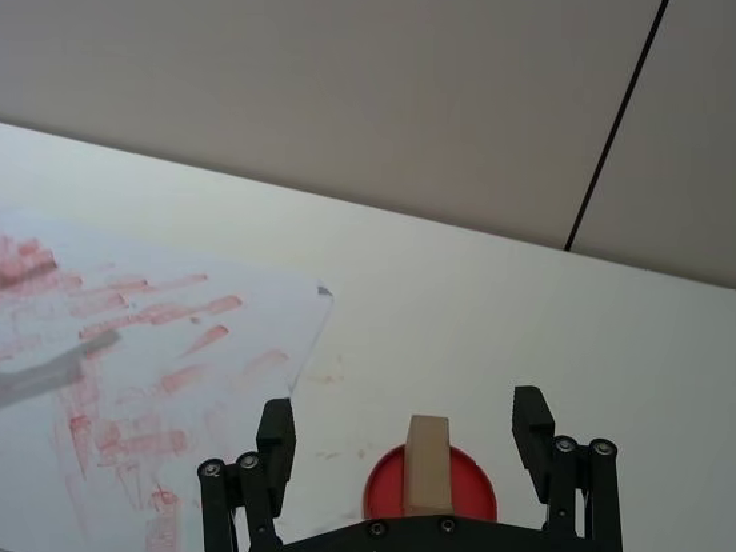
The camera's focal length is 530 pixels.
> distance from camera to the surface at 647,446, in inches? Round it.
11 in
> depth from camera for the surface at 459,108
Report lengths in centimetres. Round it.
37 cm
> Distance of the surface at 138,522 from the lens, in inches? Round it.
10 in
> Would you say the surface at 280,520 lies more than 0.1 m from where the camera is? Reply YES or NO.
YES
